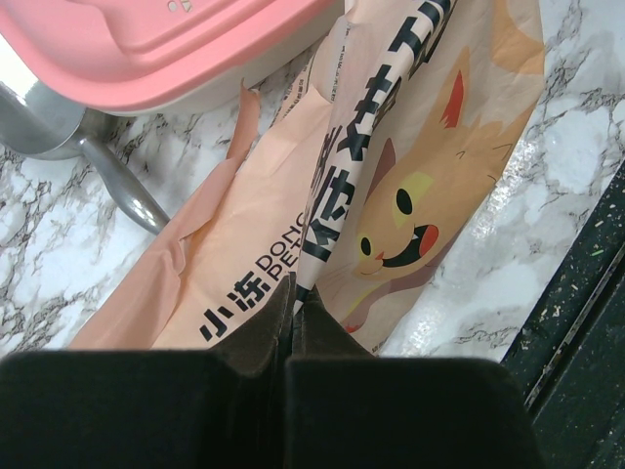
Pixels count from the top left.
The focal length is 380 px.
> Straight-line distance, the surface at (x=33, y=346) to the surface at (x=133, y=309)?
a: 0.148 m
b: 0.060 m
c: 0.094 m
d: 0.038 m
a
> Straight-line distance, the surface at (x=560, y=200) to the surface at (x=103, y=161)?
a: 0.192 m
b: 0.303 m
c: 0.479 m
b
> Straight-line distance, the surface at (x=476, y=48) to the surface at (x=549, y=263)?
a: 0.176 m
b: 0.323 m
a
